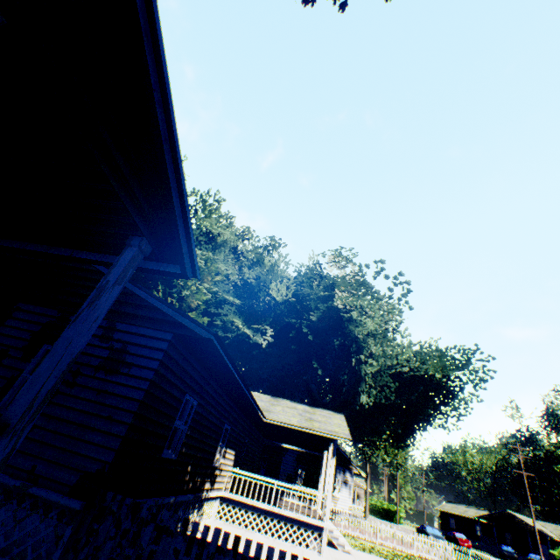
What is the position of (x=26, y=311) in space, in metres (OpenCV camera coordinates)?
(-6.92, 0.85, 7.65)

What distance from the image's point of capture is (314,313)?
24.2 m

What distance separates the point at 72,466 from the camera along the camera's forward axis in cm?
541

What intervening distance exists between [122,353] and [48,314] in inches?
106

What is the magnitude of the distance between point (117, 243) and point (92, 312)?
135cm

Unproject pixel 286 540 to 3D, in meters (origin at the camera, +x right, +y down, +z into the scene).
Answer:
(0.30, 11.88, 12.77)

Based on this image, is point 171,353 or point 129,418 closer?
point 129,418

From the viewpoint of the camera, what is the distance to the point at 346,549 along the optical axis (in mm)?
13883

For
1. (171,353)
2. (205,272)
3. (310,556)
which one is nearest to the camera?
(171,353)

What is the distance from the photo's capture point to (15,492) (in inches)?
209

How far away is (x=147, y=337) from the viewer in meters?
6.93

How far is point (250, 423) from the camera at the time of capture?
56.2ft

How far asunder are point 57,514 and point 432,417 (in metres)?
24.4

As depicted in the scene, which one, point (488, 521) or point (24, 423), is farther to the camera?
point (488, 521)

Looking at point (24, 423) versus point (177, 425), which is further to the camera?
point (177, 425)

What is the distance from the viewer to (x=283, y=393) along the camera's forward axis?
25.8 meters

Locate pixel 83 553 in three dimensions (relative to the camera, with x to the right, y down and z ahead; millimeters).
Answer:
(-3319, 4620, 4730)

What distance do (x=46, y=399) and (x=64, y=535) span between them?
3953 millimetres

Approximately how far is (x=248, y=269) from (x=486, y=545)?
65584mm

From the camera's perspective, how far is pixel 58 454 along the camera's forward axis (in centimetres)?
555

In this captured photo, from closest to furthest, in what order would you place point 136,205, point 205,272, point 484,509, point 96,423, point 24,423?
point 24,423, point 136,205, point 96,423, point 205,272, point 484,509

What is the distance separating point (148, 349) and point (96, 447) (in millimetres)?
2085

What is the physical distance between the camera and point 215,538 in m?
4.73
